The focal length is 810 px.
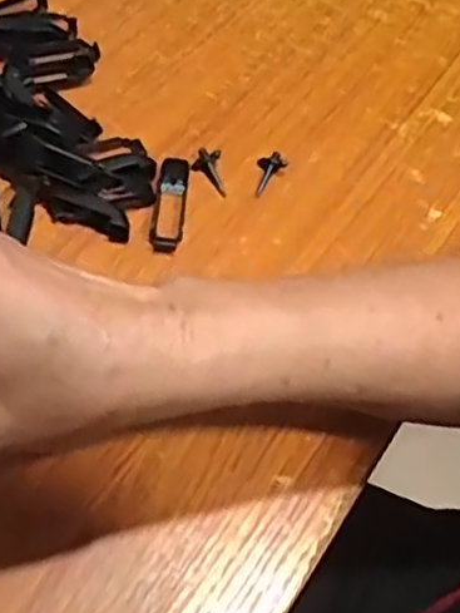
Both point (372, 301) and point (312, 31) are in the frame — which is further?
point (312, 31)

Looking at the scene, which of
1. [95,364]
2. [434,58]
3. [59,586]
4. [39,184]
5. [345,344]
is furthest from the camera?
[434,58]

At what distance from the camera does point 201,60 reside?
0.501 metres

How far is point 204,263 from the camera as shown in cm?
43.2

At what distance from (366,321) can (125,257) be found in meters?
0.162

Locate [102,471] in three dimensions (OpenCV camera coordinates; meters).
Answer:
(-0.057, 0.072, 0.367)

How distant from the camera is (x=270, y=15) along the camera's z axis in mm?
534

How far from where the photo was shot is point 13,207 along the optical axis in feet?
1.410

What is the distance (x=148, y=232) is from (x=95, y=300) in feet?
0.525

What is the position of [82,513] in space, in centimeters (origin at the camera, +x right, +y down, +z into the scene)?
(-6.4, 8.8, 35.9)

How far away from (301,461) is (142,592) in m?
0.089

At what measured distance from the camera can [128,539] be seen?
359mm

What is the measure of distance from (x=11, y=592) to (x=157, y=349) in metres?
0.137

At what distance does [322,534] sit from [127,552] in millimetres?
85

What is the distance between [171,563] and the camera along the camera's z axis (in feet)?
1.167

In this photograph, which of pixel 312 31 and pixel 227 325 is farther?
pixel 312 31

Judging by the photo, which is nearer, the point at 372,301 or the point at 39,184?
the point at 372,301

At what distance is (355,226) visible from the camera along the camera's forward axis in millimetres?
451

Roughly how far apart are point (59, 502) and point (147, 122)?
22.5 centimetres

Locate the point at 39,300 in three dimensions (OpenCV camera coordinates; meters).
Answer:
(-0.062, -0.002, 0.262)

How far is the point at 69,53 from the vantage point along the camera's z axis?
48.7 centimetres

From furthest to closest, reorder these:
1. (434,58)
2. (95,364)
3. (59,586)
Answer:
(434,58) → (59,586) → (95,364)

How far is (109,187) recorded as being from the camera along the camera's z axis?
17.01 inches
